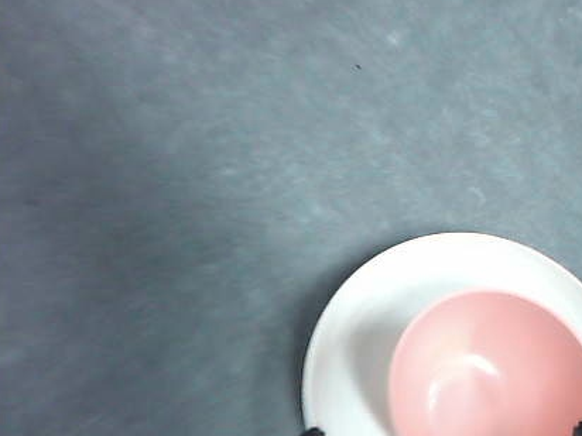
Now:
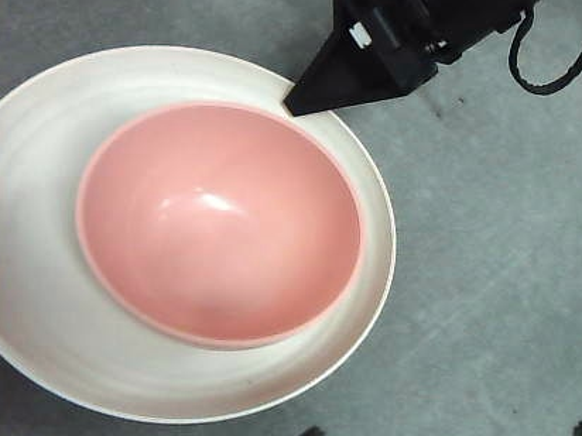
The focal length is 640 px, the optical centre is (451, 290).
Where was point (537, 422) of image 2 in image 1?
out of view
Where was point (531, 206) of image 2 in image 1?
out of view
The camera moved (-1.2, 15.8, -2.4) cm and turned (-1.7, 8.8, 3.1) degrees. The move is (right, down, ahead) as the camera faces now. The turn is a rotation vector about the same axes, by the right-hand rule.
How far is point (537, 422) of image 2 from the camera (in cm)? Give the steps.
Match in image 1: out of view, so can't triangulate
Estimated depth ≈ 37.5 cm
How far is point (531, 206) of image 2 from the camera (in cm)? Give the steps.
Match in image 1: out of view, so can't triangulate
Estimated depth ≈ 43.4 cm
